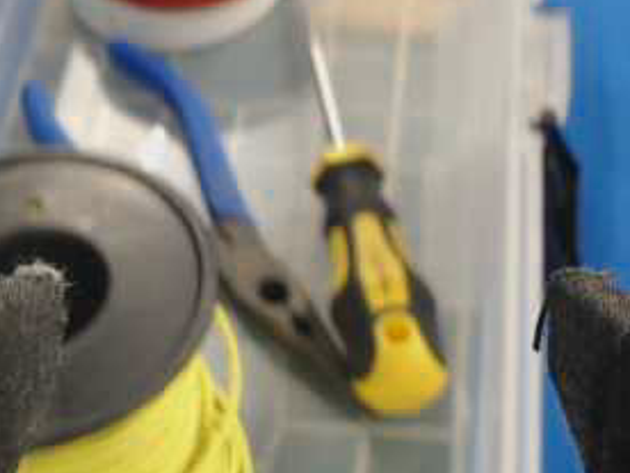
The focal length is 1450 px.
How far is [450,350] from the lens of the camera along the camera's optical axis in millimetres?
400

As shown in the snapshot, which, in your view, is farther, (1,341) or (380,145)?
(380,145)

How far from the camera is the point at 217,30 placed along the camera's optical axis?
18.84 inches

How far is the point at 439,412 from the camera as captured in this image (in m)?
0.391

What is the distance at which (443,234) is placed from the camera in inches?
16.80

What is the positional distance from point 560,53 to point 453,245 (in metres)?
0.070

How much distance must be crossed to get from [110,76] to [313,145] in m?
0.075

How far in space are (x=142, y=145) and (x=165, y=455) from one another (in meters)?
0.151

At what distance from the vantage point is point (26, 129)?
461 mm

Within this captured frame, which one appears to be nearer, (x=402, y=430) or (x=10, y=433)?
(x=10, y=433)

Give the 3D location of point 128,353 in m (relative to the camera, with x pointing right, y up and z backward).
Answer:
(-0.039, -0.024, -0.303)

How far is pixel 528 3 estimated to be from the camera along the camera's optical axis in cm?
38.6

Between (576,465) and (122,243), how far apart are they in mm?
140

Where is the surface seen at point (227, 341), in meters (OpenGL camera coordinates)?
(-0.024, -0.029, -0.404)

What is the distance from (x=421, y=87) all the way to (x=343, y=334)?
0.364ft

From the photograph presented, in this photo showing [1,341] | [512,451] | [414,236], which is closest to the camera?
[1,341]

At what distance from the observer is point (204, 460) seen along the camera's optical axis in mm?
344

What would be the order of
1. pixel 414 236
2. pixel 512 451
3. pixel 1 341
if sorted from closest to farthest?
1. pixel 1 341
2. pixel 512 451
3. pixel 414 236

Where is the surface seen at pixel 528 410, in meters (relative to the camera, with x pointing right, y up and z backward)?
(0.045, -0.037, -0.309)

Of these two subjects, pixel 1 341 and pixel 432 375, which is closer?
pixel 1 341

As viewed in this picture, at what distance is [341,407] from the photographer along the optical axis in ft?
1.290

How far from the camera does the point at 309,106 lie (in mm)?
465

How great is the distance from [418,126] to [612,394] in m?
0.320
